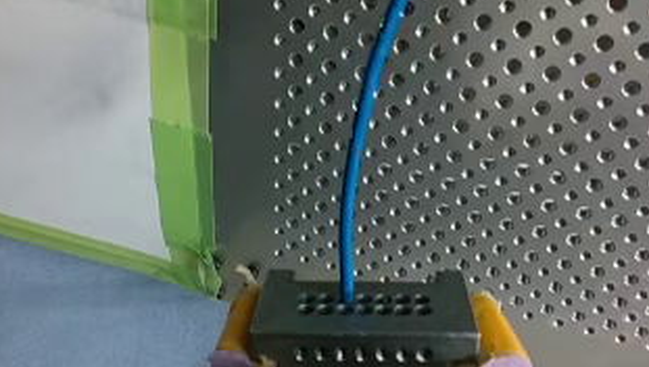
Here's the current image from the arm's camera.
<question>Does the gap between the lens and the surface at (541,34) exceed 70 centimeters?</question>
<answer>No</answer>
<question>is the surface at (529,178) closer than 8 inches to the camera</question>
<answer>No</answer>
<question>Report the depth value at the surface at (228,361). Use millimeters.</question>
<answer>114 millimeters</answer>
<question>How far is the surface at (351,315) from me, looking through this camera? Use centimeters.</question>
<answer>12 centimeters</answer>
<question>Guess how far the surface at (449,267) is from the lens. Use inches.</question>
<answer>16 inches</answer>
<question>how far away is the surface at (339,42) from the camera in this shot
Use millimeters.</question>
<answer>354 millimeters</answer>
